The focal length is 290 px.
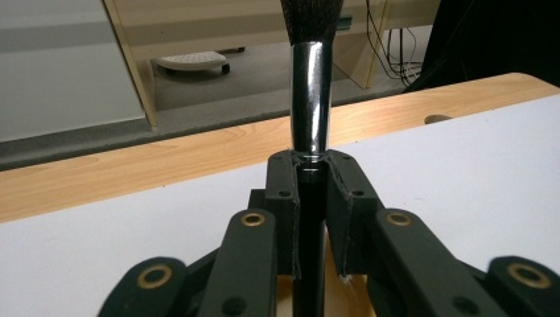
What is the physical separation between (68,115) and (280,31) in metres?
0.97

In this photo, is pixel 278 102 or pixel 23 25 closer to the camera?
pixel 23 25

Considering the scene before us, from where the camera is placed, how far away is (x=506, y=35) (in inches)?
43.11

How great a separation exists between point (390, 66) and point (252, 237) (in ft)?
6.24

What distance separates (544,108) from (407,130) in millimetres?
197

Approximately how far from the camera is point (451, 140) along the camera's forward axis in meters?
0.32

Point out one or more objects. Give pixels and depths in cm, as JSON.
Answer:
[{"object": "makeup brush", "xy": [311, 99], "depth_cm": 8.5}]

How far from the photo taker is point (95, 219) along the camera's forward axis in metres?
0.23

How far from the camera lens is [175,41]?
1.16m

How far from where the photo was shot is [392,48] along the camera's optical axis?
176.1 centimetres

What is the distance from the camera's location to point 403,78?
172.4 centimetres

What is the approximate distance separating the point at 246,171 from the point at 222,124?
1141 mm

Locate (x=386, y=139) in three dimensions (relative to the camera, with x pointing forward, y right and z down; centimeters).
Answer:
(31.6, 11.7, -2.0)

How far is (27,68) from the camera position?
39.97 inches

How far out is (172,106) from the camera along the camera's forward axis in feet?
4.92

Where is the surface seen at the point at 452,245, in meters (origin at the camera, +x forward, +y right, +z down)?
(0.219, 0.132, 0.067)

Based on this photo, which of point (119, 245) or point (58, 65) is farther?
point (58, 65)

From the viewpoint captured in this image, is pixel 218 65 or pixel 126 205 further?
pixel 218 65
